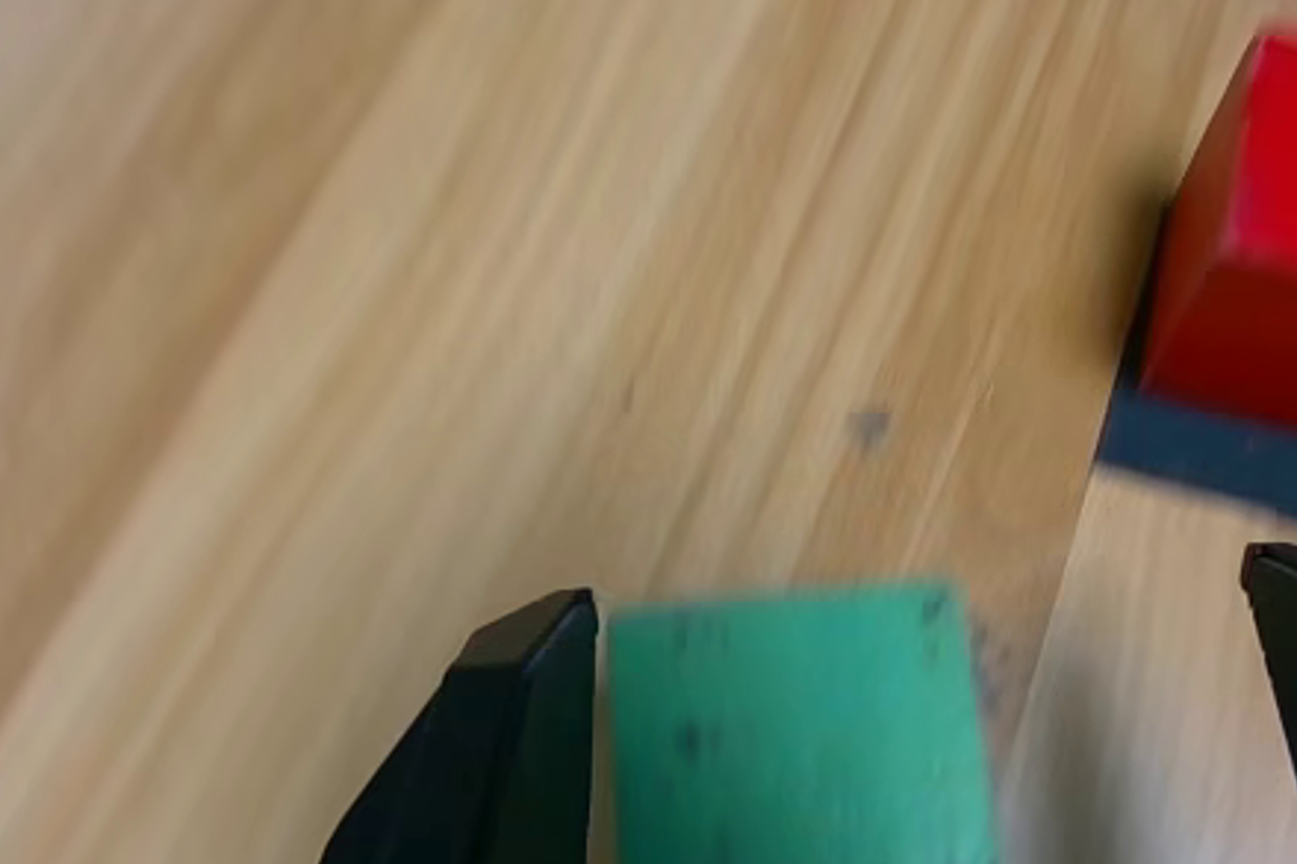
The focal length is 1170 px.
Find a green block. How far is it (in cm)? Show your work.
Pixel: (797, 744)
Opposite edges: (618, 796), (981, 756)
Size in the image = √((981 - 618)² + (796 - 756)²) = 365 px
Physical size ≈ 3.9 cm
Depth = focal length × physical size / size in the image = 1170 × 3.9 / 365 = 12.5 cm
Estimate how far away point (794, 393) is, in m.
0.186
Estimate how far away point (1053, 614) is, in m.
0.172
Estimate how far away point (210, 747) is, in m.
0.164
